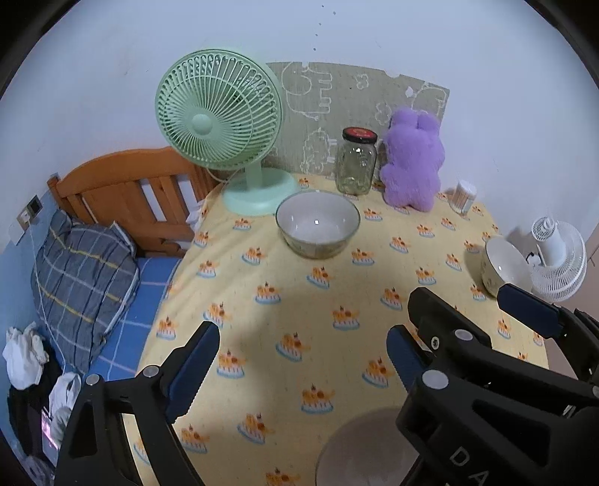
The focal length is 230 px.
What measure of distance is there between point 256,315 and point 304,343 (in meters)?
0.08

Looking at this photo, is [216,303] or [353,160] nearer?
[216,303]

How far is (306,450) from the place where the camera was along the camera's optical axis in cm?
19.5

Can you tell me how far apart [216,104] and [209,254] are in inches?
9.58

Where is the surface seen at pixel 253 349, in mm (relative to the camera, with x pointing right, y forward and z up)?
(-62, 276, -114)

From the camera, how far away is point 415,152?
1.256 ft

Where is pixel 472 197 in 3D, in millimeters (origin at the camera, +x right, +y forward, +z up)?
(404, 422, 150)

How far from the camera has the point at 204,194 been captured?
1.899 ft

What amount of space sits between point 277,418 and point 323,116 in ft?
1.81

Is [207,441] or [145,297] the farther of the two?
[145,297]

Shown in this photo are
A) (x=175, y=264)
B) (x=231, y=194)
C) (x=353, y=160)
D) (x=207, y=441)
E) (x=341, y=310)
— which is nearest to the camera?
(x=207, y=441)

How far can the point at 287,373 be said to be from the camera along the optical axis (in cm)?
25.8

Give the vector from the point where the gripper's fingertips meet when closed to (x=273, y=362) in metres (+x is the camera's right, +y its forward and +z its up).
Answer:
(-0.036, 0.135, -0.092)

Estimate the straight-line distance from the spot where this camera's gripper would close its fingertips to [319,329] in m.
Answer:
0.18

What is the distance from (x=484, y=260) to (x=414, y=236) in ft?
0.49

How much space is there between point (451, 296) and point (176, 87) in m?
0.53

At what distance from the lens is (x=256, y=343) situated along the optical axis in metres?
0.28

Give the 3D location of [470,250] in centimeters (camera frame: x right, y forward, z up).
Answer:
(35.1, 38.7, 2.2)

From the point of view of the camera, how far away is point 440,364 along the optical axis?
2.44 inches

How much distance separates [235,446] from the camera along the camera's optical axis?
0.19m

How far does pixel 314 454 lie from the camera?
0.627 ft

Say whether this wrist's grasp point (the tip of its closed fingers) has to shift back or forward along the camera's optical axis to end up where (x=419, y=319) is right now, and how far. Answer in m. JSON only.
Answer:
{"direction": "back", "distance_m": 0.034}

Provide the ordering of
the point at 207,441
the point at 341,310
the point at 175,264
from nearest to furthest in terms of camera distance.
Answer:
1. the point at 207,441
2. the point at 341,310
3. the point at 175,264

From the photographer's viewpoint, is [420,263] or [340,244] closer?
[340,244]

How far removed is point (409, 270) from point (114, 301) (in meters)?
0.86

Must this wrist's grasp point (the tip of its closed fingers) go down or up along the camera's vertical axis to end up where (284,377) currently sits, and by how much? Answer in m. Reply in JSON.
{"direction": "down", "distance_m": 0.107}

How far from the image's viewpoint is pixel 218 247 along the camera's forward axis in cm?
38.5
